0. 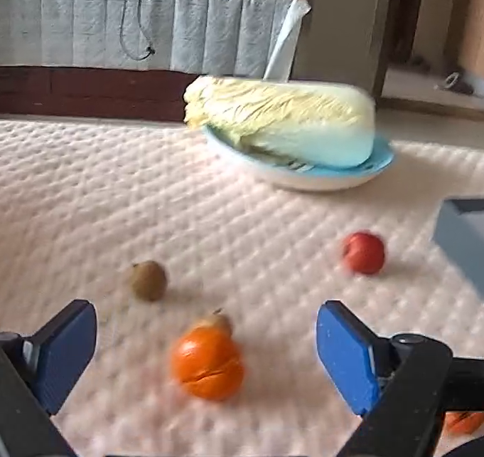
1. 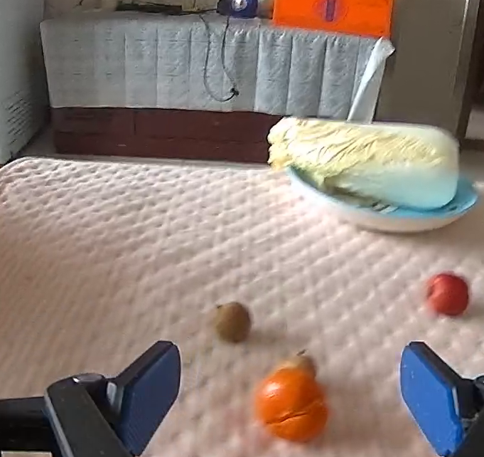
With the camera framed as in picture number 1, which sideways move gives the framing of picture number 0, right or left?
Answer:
Right.
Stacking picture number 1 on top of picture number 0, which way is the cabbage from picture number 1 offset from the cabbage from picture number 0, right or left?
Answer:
Right.
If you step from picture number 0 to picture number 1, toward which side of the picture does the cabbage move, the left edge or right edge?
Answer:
Right edge.
